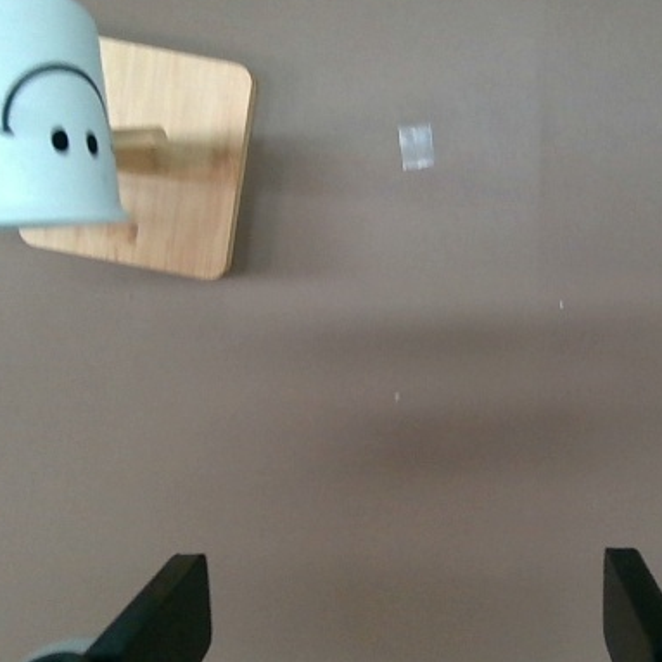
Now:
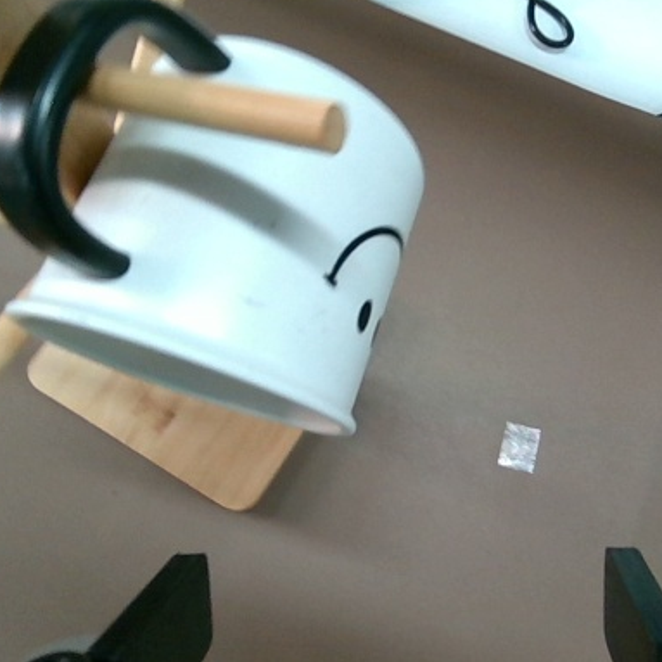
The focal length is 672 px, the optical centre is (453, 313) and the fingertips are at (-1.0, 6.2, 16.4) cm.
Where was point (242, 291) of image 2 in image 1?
out of view
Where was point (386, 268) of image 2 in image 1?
[62, 97]
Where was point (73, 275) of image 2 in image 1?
out of view
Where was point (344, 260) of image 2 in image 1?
[9, 111]
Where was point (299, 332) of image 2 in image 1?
[2, 174]
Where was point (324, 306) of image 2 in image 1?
[10, 151]
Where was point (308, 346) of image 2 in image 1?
[15, 180]
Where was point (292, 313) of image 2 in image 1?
out of view
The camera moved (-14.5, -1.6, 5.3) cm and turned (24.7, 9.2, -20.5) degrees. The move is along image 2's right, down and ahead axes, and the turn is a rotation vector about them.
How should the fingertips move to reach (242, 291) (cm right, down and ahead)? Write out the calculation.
Match in image 1: out of view, so can't triangulate
Depth: about 15.4 cm
Right of the camera = (x - centre x) * depth / focal length = (242 - 453) * 15.4 / 672 = -4.8 cm
Down from the camera = (y - centre y) * depth / focal length = (291 - 313) * 15.4 / 672 = -0.5 cm
From the fingertips = (right, down, depth) - fingertips = (-4.8, -0.5, 15.4) - (-1.0, 6.2, 16.4) = (-3.8, -6.7, -1.0) cm
Between the fingers? no
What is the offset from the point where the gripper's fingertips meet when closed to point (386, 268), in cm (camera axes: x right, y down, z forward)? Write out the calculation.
Match in image 1: (62, 97)
Lens distortion: small
Corrected for the turn = (62, 97) rotated by (-24.7, -9.2, 20.5) degrees = (1, 239)
Disparity in x = 1 - 386 = -385 px
Pixels from centre = 1 - 453 = -452 px
Depth = (focal length * move right - pixels from centre * move ahead) / disparity = (672 * (-14.5) - (-452) * 5.3) / (-385) = (-9744 - (-2395.6)) / (-385) = -7348.4 / (-385) = 19.1 cm
Right of the camera = (x - centre x) * depth / focal length = (386 - 453) * 19.1 / 672 = -1.9 cm
Down from the camera = (y - centre y) * depth / focal length = (268 - 313) * 19.1 / 672 = -1.3 cm
From the fingertips = (right, down, depth) - fingertips = (-1.9, -1.3, 19.1) - (-1.0, 6.2, 16.4) = (-0.9, -7.5, 2.7) cm
Between the fingers? no
